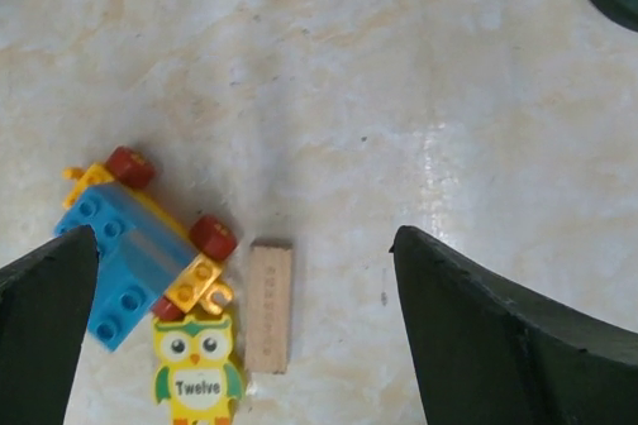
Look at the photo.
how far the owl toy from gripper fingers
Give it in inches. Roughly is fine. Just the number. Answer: 8
